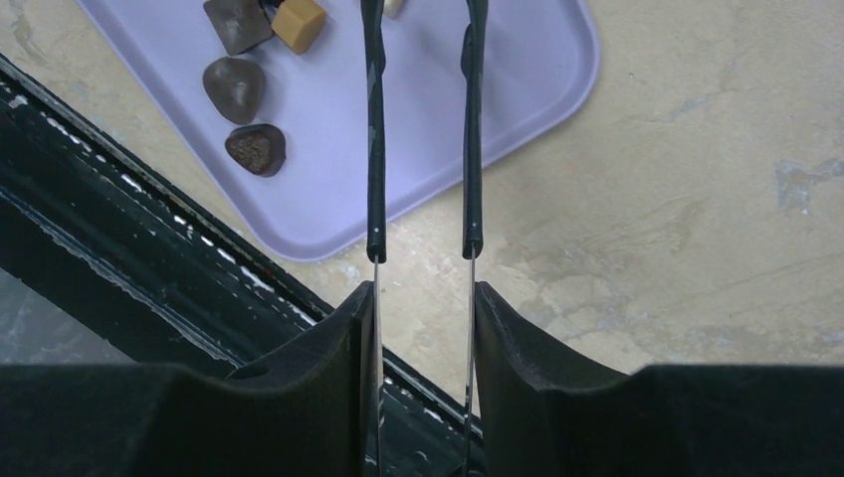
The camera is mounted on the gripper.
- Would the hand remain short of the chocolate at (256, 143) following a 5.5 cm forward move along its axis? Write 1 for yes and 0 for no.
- 1
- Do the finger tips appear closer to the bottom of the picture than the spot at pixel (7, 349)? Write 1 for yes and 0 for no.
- 0.
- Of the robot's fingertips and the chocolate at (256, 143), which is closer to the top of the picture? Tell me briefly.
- The chocolate at (256, 143) is nearer the top of the picture than the robot's fingertips.
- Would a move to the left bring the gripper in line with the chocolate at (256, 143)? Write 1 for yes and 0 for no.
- 1
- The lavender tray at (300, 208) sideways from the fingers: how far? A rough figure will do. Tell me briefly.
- Approximately 8 cm left.
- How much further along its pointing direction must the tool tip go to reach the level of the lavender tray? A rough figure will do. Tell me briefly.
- 10 cm more.
